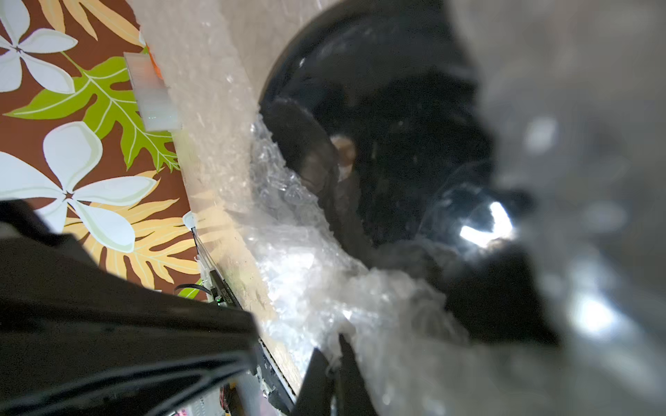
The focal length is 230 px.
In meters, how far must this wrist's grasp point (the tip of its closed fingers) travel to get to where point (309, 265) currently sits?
0.030

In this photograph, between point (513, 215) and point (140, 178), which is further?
point (140, 178)

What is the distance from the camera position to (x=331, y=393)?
0.069 m

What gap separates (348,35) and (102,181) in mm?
626

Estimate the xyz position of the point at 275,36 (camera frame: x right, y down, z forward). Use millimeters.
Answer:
(-25, -73, 106)

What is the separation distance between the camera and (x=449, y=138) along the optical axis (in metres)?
0.058

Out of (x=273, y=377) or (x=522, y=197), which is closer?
(x=522, y=197)

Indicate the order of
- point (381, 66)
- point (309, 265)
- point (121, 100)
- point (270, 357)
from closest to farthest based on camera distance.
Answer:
point (381, 66) → point (309, 265) → point (270, 357) → point (121, 100)

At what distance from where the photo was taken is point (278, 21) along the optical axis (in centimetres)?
10.2

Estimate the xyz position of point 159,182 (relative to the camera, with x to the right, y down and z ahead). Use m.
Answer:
(-0.398, -0.055, 0.541)

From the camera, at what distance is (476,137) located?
2.11 inches

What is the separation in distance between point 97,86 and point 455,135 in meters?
0.651

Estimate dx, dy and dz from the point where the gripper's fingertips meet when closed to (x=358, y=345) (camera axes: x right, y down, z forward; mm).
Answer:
(9, -6, -14)

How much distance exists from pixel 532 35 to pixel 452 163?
0.086 feet

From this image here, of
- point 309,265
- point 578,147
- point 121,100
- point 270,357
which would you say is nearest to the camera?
point 578,147

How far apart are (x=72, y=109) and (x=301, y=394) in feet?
2.098

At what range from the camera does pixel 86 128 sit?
45.0cm

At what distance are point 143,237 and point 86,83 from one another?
0.303 metres

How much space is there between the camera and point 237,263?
29.7 cm

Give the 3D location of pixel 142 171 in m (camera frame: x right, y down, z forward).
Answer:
(-0.418, -0.075, 0.517)

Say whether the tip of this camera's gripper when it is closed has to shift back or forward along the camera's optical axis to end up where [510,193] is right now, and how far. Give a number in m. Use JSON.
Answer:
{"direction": "back", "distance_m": 0.043}

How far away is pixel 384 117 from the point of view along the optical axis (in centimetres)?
7.1

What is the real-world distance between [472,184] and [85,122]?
0.656 meters

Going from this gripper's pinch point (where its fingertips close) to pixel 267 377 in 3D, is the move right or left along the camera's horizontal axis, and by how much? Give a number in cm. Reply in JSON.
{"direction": "left", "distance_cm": 8.1}

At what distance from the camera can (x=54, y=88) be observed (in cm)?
41.6

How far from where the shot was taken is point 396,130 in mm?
69
